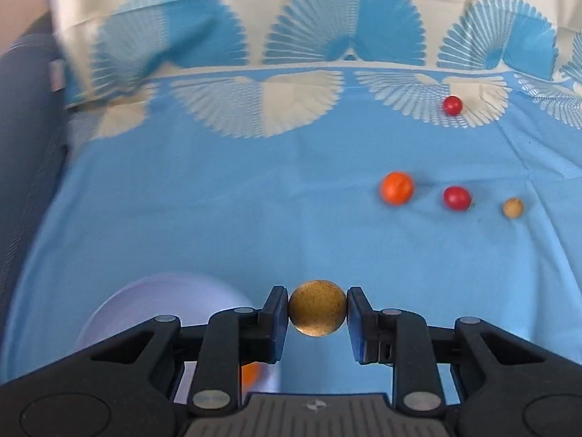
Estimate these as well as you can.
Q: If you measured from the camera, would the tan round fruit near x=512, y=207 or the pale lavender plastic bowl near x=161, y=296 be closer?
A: pale lavender plastic bowl
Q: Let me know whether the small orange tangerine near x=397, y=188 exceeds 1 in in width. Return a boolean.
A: True
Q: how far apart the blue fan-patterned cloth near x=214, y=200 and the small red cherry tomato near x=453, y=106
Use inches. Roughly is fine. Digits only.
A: 14
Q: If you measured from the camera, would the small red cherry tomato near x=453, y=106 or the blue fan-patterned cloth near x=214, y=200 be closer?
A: blue fan-patterned cloth
